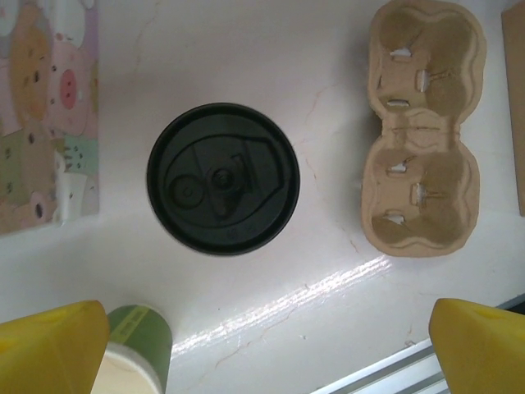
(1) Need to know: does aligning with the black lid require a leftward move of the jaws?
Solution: Yes
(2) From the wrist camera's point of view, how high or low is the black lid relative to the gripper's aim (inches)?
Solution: Offset is 0.3 inches up.
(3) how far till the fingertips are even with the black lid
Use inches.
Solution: 3.6 inches from the fingertips.
